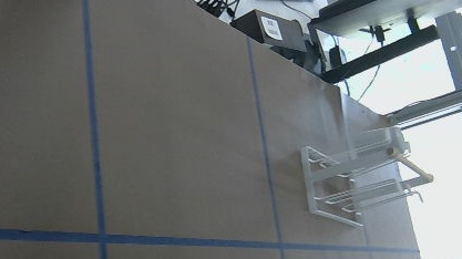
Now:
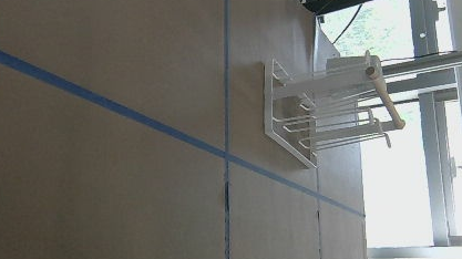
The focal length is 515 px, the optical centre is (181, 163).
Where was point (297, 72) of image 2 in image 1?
[331, 145]
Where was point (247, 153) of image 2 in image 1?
[298, 236]
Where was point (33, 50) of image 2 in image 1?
[132, 224]
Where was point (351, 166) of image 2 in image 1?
[398, 208]
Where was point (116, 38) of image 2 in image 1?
[183, 188]
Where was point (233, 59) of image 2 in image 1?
[273, 161]
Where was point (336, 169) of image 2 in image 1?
[382, 218]
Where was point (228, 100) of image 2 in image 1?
[275, 197]
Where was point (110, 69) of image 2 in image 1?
[183, 214]
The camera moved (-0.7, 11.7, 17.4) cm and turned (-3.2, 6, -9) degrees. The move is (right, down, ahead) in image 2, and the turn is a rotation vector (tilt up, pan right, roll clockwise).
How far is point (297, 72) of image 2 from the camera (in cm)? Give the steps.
Match in image 1: (331, 145)
Lens distortion: small
With the camera's turn undone = (331, 145) rotated by (3.2, -6, 9) degrees = (278, 136)
Shift in y = 136 − 72 = 64 px
Pixels from centre = 136 − 163 = -27 px
Depth = (focal length × move down − pixels from centre × move ahead) / shift = (515 × 11.7 − (-27) × 17.4) / 64 = (6025.5 − (-469.8)) / 64 = 6495.3 / 64 = 101.5 cm
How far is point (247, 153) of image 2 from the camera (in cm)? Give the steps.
Match in image 1: (298, 236)
Lens distortion: small
With the camera's turn undone = (298, 236) rotated by (3.2, -6, 9) degrees = (232, 219)
Shift in y = 219 − 153 = 66 px
Pixels from centre = 219 − 163 = 56 px
Depth = (focal length × move down − pixels from centre × move ahead) / shift = (515 × 11.7 − 56 × 17.4) / 66 = (6025.5 − 974.4) / 66 = 5051.1 / 66 = 76.5 cm
